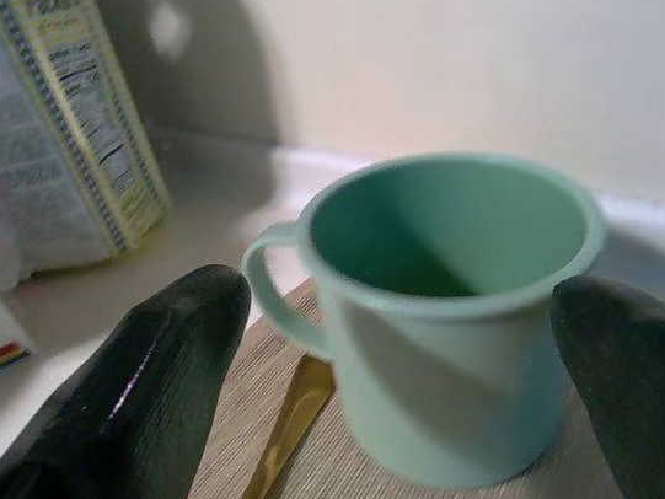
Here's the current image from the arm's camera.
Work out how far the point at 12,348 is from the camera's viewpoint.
roughly 0.221 m

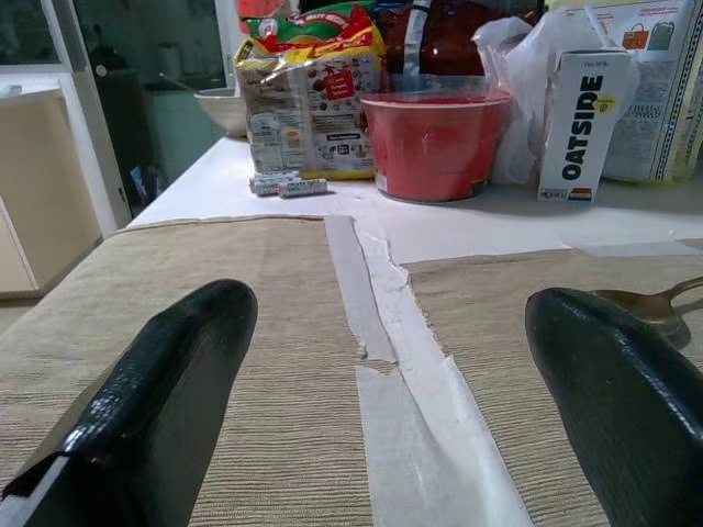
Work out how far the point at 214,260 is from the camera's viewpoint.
roughly 0.295 m

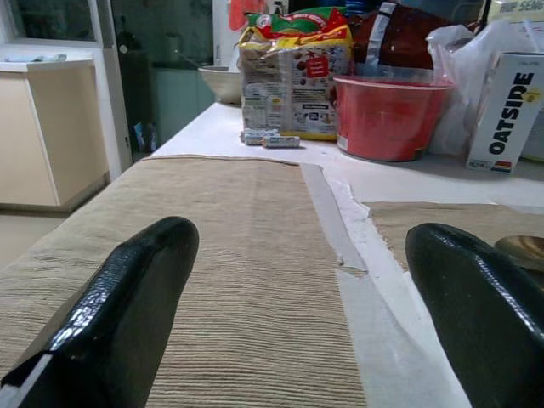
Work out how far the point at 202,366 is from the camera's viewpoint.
roughly 0.131 m

